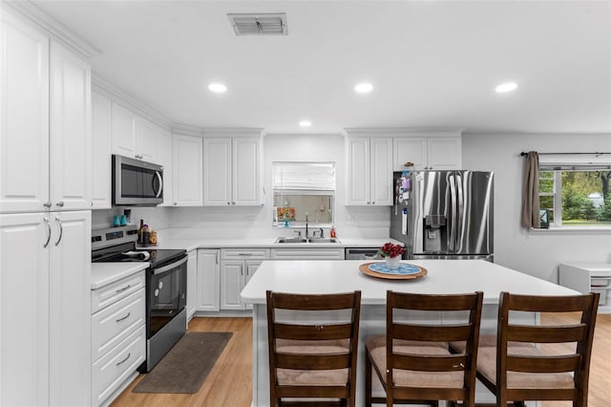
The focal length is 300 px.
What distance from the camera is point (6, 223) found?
4.62ft

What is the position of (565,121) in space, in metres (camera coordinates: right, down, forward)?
(3.35, -1.05, 3.89)

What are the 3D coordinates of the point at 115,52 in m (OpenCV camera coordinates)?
(-1.31, -1.04, 2.09)

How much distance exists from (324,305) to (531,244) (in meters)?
4.57

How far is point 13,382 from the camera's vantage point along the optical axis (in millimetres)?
1442

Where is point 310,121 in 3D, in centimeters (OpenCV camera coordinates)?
(7, -103, 383)

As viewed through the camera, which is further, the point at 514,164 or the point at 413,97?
the point at 514,164

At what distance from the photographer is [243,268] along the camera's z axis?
3799mm

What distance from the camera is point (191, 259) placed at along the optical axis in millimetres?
3611

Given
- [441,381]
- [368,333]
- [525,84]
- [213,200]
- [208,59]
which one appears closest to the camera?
[441,381]

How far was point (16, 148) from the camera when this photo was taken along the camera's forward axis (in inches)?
58.2

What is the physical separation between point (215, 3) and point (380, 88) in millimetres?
1603

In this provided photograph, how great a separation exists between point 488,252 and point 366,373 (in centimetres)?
265

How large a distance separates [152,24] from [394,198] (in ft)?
11.0

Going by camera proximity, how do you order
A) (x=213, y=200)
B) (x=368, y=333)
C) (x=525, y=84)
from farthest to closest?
1. (x=213, y=200)
2. (x=525, y=84)
3. (x=368, y=333)

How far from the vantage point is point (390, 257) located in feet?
7.09

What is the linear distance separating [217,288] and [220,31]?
9.68ft

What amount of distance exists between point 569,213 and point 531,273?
1.15m

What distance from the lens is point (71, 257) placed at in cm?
178

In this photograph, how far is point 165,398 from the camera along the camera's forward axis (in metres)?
2.24

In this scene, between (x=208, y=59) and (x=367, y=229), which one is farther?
(x=367, y=229)

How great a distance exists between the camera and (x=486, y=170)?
455cm

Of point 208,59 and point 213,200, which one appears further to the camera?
point 213,200
